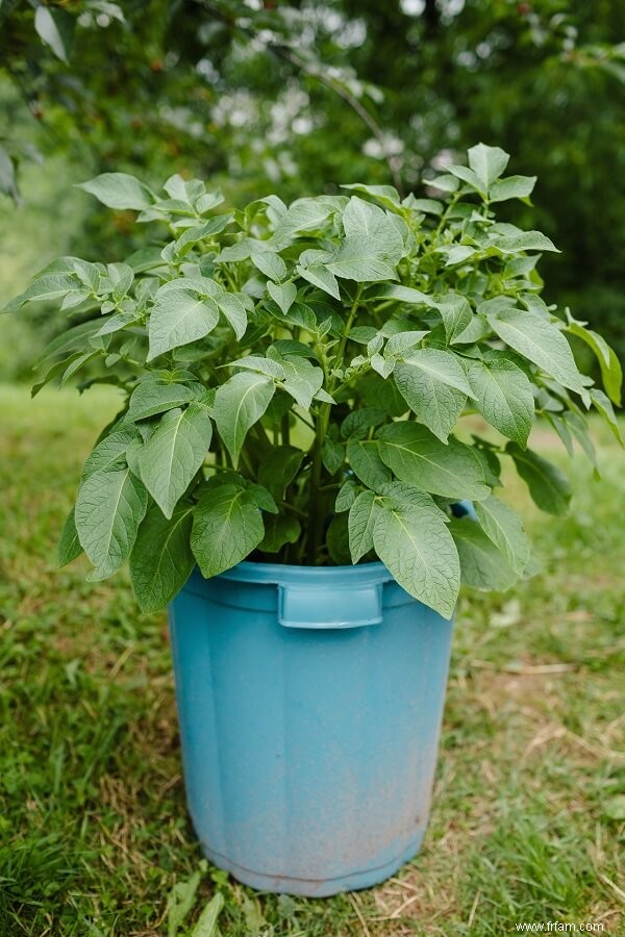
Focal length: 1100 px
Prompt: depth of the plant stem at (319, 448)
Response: 1.46 metres.

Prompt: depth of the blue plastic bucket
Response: 1.46 metres.

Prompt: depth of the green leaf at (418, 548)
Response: 1.31 metres.

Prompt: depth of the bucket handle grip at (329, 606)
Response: 1.37 metres.

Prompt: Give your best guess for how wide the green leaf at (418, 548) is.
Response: 0.09 metres.

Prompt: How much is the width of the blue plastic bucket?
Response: 0.44 metres.

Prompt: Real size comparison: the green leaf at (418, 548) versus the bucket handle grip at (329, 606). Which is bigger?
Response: The green leaf.

